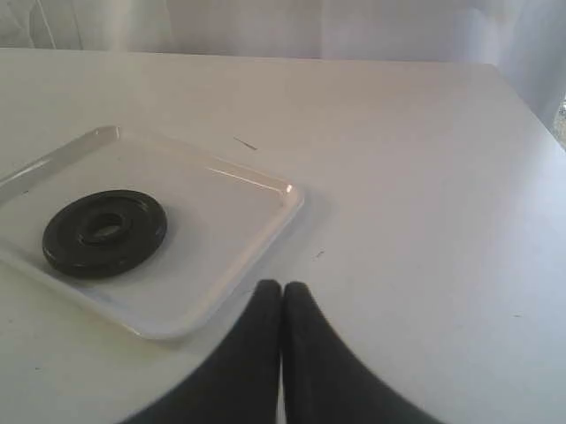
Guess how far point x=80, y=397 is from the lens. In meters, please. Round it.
I'd say 0.26 meters.
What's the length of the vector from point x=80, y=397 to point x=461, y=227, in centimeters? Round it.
Just about 31 centimeters.
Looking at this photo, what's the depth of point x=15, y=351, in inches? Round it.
The depth is 11 inches.
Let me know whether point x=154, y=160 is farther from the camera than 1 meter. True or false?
False.
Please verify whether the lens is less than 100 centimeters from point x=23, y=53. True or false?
True.
